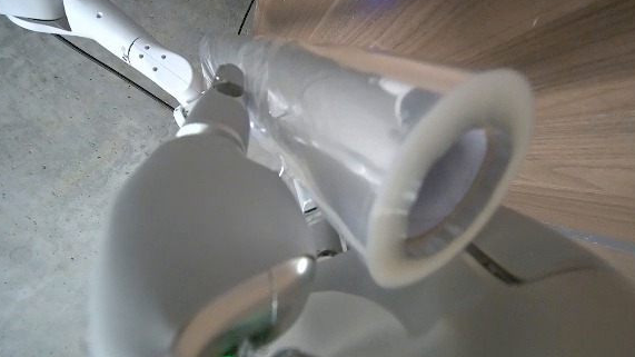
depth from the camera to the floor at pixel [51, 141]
~0.716 meters
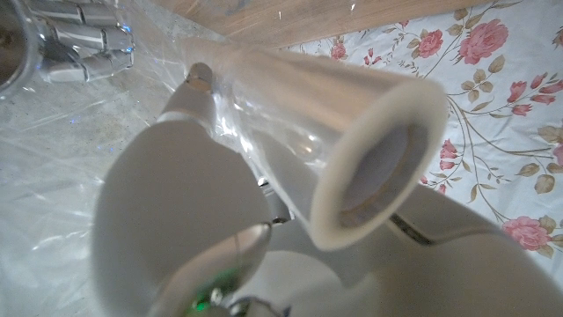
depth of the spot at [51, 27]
~0.166 meters
